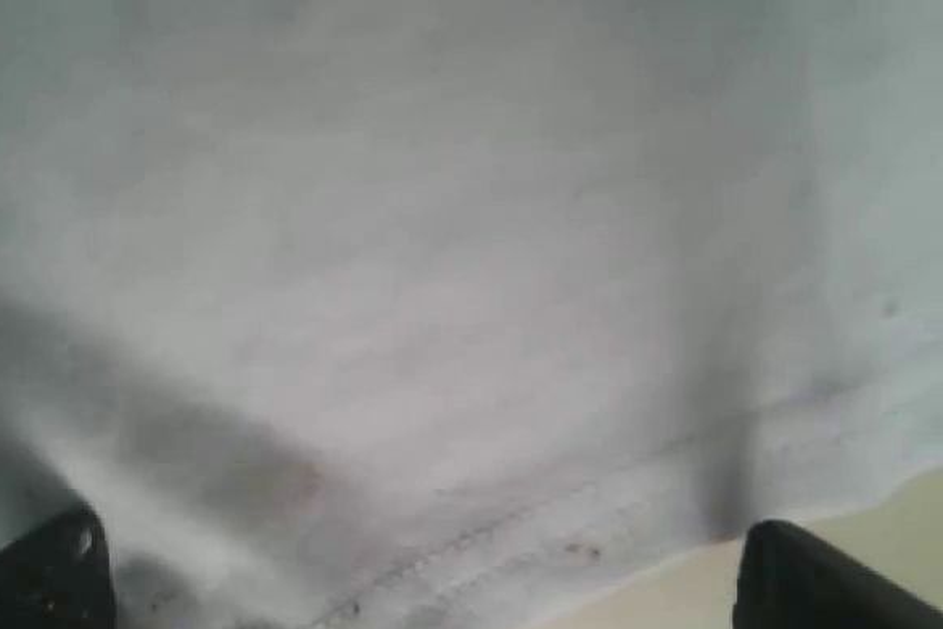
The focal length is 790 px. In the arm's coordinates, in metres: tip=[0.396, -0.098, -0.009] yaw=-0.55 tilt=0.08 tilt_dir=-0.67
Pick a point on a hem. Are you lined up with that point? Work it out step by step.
Hem: at (444, 563)
Spot straight below the gripper: (414, 511)
Error right in the image ~ 0.005 m
Error up in the image ~ -0.011 m
Image right, in the arm's axes = (cos(yaw), sin(yaw)) = (cos(-0.55), sin(-0.55)) = (0.853, -0.523)
Image up, in the arm's axes = (-sin(yaw), cos(yaw)) = (0.523, 0.853)
Move = error right * image right + error up * image up = 0.005 * (0.853, -0.523) + (-0.011) * (0.523, 0.853) = (-0.001, -0.012) m
Target = tip + move = (0.396, -0.098) + (-0.001, -0.012) = (0.395, -0.110) m
Distance to move = sqrt((-0.001)**2 + (-0.012)**2) = 0.012 m
Lined up (within 0.02 m)? 0.012 < 0.02, so yes
